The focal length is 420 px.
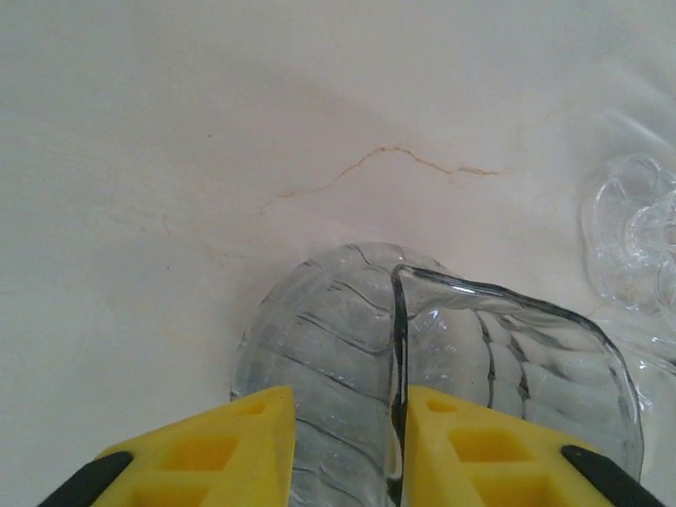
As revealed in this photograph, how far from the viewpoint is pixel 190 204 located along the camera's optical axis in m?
0.153

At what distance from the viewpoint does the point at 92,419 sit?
0.454ft

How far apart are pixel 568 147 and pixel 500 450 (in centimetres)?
21.5

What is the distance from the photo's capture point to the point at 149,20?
0.487 feet

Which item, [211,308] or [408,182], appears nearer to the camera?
[211,308]

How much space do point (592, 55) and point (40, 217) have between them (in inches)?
11.44

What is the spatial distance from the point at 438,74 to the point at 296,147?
0.274ft

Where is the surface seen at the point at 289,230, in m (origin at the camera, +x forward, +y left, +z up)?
(0.168, 0.020, 0.009)

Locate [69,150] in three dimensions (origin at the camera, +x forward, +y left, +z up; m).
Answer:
(0.137, 0.090, 0.034)

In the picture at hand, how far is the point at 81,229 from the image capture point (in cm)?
13.8

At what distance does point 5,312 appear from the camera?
0.130 m

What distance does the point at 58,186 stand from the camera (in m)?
0.136

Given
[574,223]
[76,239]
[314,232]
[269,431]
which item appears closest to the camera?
[269,431]

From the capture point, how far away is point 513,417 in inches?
2.90

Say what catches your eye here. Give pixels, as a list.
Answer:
- grey glass cup (349,317)

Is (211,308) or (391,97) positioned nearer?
(211,308)

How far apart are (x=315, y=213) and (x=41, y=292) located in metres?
0.099

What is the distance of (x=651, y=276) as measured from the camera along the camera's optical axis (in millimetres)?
263
